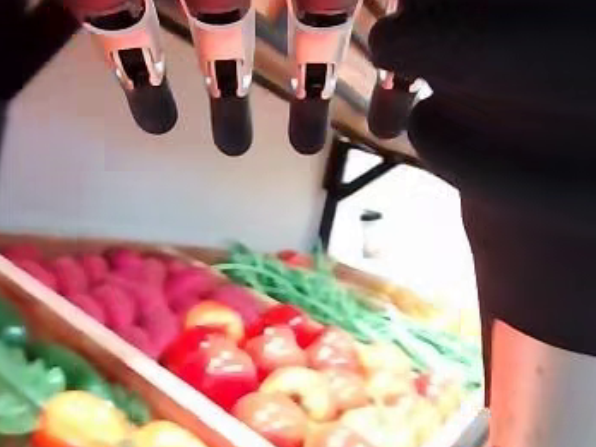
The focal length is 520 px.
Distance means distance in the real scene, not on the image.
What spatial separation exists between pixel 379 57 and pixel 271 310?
671 mm

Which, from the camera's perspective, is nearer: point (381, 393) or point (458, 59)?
point (458, 59)

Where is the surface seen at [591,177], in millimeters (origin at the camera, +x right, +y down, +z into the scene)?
(34, -5, 62)

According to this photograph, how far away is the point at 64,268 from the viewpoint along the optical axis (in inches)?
25.42

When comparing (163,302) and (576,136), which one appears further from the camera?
(163,302)

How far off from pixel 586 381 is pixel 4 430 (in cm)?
33.8

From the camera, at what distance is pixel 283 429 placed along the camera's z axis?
429 millimetres

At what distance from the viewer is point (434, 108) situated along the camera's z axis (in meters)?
0.075

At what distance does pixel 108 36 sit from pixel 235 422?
1.100ft

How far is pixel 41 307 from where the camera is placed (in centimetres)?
51.0

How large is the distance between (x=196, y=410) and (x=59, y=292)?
30.7cm

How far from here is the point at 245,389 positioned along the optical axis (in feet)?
1.668

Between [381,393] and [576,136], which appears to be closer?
[576,136]

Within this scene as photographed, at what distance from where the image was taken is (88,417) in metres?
0.329

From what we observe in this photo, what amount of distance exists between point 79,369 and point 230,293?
35.3cm

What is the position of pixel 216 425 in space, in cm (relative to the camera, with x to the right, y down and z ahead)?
(-6.4, 15.7, 38.5)

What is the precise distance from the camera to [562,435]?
0.176 m

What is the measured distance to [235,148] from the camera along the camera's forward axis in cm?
22.0

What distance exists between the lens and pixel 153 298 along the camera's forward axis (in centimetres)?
66.3

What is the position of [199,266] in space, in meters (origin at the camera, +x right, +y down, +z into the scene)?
(-0.161, 0.069, 0.822)

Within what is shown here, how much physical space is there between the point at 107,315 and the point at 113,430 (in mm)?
267
